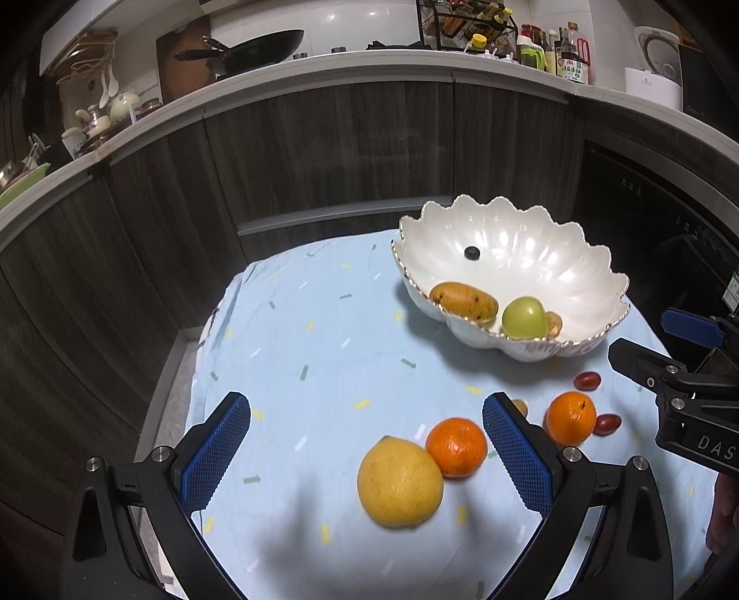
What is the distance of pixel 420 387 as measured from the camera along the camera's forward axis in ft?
0.79

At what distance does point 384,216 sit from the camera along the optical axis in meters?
0.70

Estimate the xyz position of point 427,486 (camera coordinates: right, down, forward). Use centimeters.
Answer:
(3.6, 9.9, 14.0)

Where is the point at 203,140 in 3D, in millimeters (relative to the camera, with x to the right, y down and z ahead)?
(-386, -413, 497)

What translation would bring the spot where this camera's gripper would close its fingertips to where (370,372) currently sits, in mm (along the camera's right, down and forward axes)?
(4, 18, 126)

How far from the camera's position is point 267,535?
0.15 meters

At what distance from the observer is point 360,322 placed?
0.996 ft

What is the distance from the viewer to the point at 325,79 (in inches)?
17.72

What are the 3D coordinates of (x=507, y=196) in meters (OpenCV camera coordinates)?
(0.396, -0.331, 0.674)

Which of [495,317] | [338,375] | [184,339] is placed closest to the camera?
[338,375]

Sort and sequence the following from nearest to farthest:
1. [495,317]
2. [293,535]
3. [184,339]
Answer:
[293,535] < [495,317] < [184,339]

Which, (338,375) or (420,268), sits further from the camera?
(420,268)

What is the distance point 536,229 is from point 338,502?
0.41m

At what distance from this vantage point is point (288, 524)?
15.7 cm

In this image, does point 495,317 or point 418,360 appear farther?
point 495,317

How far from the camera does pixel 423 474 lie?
0.473 feet

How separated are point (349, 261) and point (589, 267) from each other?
33.0 centimetres

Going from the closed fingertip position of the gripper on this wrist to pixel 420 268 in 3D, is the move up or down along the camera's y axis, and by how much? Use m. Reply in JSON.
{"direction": "up", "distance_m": 0.088}

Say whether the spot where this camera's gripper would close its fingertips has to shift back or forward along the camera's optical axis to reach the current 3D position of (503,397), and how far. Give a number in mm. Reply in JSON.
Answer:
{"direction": "back", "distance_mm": 32}

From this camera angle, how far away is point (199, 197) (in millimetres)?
596

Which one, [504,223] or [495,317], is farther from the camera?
[504,223]

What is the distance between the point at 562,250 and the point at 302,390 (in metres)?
0.37

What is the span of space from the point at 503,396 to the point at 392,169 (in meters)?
0.64

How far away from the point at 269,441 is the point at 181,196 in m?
0.69

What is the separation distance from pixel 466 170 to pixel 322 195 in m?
0.37

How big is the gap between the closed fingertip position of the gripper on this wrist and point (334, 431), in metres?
0.11

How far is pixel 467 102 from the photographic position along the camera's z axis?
0.50 metres
